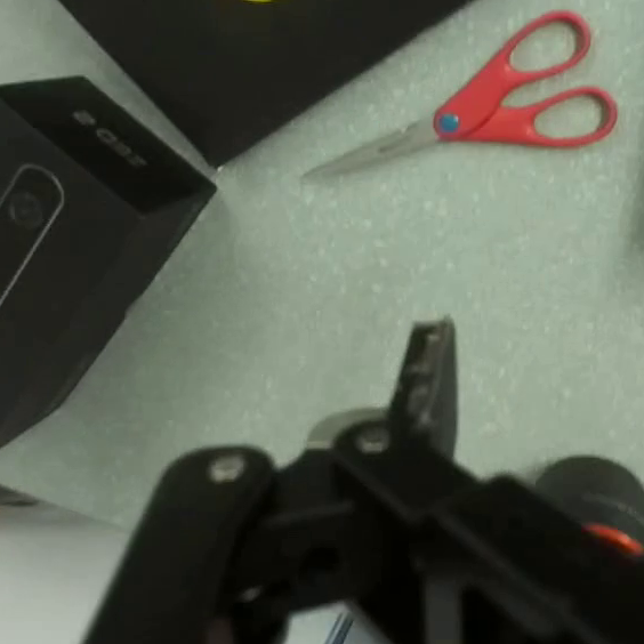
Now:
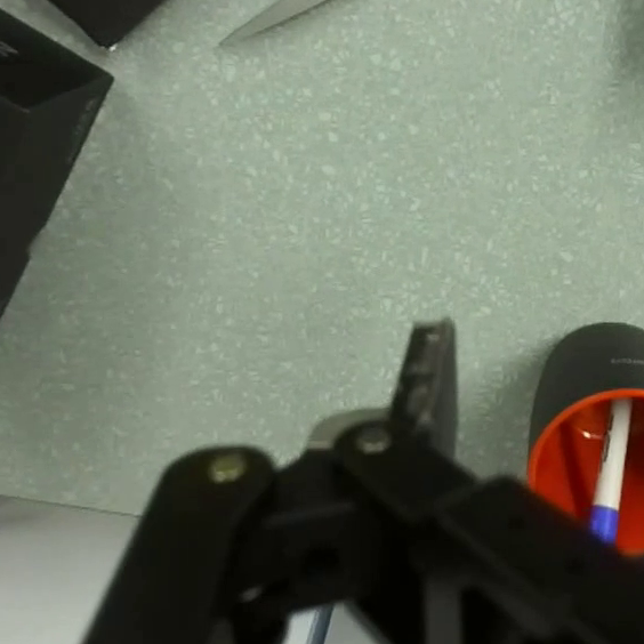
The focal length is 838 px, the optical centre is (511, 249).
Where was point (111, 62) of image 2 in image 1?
[217, 176]
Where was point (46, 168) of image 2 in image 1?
[150, 255]
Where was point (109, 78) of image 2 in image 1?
[213, 187]
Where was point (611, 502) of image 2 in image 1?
hidden
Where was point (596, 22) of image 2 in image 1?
[614, 202]
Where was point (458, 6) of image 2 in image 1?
[501, 173]
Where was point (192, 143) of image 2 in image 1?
[269, 248]
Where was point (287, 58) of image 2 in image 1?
[356, 193]
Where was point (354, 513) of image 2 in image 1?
on the gripper
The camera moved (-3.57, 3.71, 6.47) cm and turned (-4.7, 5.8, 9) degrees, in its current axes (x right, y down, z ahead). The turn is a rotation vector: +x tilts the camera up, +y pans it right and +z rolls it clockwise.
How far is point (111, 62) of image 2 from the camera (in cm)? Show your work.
Same point in image 1: (217, 176)
Lens distortion: small
Without the rotation = (217, 176) rotated by (4.7, -5.8, -9) degrees = (101, 158)
Parallax in y = 158 - 62 = 96 px
Pixels from centre = 158 - 249 = -91 px
Depth = (focal length · move down - pixels from centre · move ahead) / parallax = (838 · 3.71 - (-91) · 6.47) / 96 = (3108.98 - (-588.77)) / 96 = 3697.75 / 96 = 38.5 cm
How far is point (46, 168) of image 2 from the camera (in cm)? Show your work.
Same point in image 1: (150, 255)
Lens distortion: small
Without the rotation = (150, 255) rotated by (4.7, -5.8, -9) degrees = (45, 251)
Parallax in y = 251 - 168 = 83 px
Pixels from centre = 251 - 249 = 2 px
Depth = (focal length · move down - pixels from centre · move ahead) / parallax = (838 · 3.71 - 2 · 6.47) / 83 = (3108.98 - 12.94) / 83 = 3096.04 / 83 = 37.3 cm
